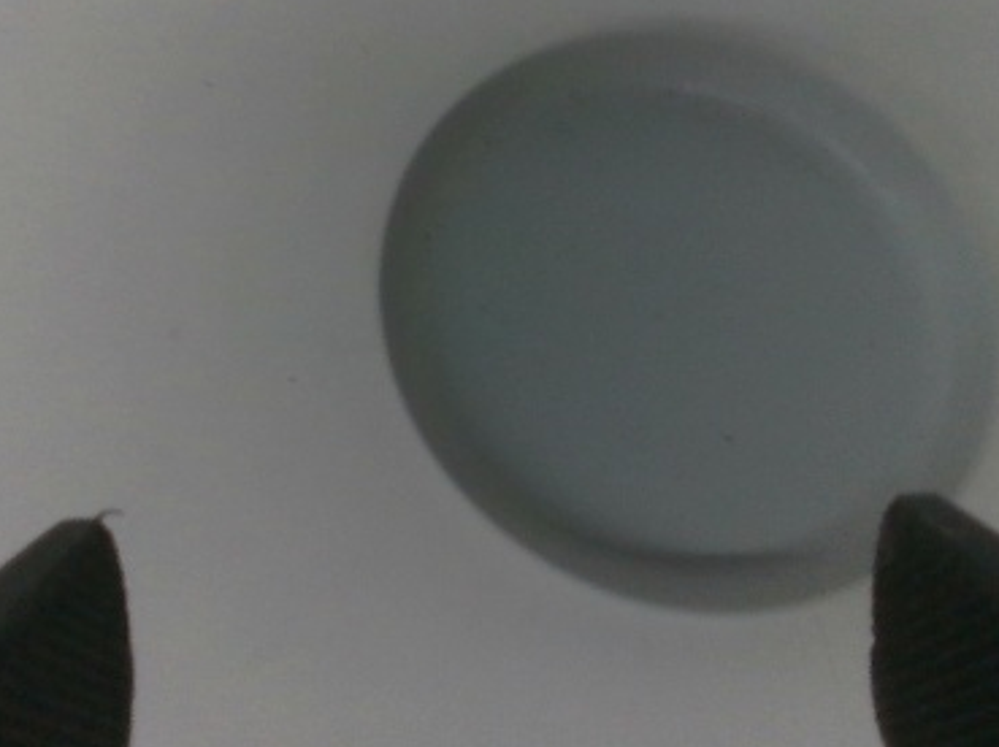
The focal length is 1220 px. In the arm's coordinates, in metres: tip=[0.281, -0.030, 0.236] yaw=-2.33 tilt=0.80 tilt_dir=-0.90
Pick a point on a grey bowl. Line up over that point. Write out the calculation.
Grey bowl: pixel (680, 309)
Spot straight below the gripper: (385, 734)
Error right in the image ≈ 0.092 m
Error up in the image ≈ 0.119 m
Image right, in the arm's axes = (cos(yaw), sin(yaw)) = (cos(-2.33), sin(-2.33)) = (-0.688, -0.725)
Image up, in the arm's axes = (-sin(yaw), cos(yaw)) = (0.725, -0.688)
Move = error right × image right + error up × image up = 0.092 × (-0.688, -0.725) + 0.119 × (0.725, -0.688) = (0.023, -0.149) m
Goal = tip + move = (0.281, -0.030) + (0.023, -0.149) = (0.304, -0.179) m
Distance to move = √(0.023² + (-0.149)²) = 0.151 m
Lined up to begin with (within 0.02 m)? 0.151 ≥ 0.02, so no
